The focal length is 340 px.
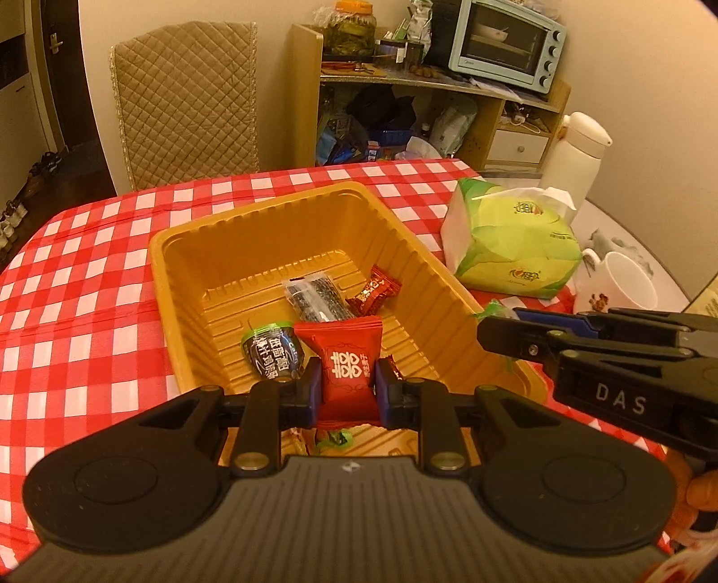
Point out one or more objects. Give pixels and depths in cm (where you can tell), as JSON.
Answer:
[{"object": "white mug", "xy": [623, 287]}, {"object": "red snack packet", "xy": [343, 358], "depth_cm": 14.8}, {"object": "quilted chair", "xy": [184, 98], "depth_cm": 76.8}, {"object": "small red candy", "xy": [372, 292], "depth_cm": 29.5}, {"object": "green tissue pack", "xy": [512, 242], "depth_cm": 29.1}, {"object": "black-and-clear packet", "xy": [313, 298]}]

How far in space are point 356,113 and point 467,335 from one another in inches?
41.43

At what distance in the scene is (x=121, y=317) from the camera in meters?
0.269

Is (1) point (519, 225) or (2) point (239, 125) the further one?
(2) point (239, 125)

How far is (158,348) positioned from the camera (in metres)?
0.256

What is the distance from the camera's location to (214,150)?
91.0 centimetres

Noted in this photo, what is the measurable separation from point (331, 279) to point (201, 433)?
0.810ft

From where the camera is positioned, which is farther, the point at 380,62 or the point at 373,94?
the point at 373,94

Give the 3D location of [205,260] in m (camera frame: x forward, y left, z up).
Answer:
(0.285, 0.133, 0.021)

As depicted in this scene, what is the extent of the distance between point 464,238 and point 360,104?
3.182 feet

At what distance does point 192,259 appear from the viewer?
277 mm

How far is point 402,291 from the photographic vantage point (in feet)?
0.973

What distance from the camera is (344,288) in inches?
12.84

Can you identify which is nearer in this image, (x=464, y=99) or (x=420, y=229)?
(x=420, y=229)

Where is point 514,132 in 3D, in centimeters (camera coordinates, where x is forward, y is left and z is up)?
(96.2, -55.7, 51.7)

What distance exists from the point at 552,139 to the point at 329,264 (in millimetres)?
1163

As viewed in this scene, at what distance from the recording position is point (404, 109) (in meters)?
1.071

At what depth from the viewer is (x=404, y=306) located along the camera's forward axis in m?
0.296
